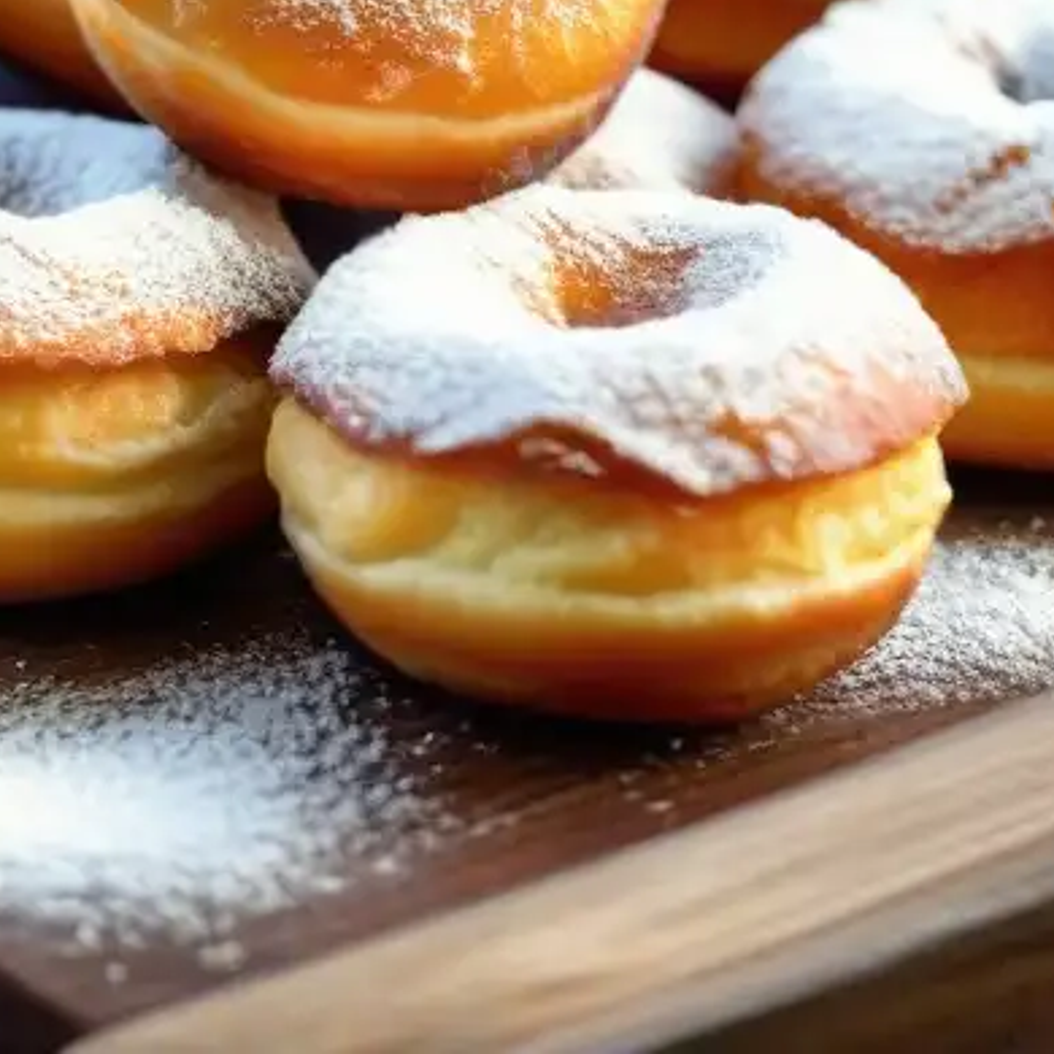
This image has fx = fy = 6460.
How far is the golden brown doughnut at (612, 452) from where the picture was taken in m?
Roughly 0.738 meters.
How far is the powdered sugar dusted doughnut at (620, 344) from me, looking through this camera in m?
0.750 meters.
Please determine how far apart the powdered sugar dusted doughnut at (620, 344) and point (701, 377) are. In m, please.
The distance is about 0.011 meters.
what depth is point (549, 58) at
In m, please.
I'd say 0.795 meters.
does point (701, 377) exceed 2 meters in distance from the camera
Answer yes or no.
no
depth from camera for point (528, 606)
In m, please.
The depth is 0.747 meters.
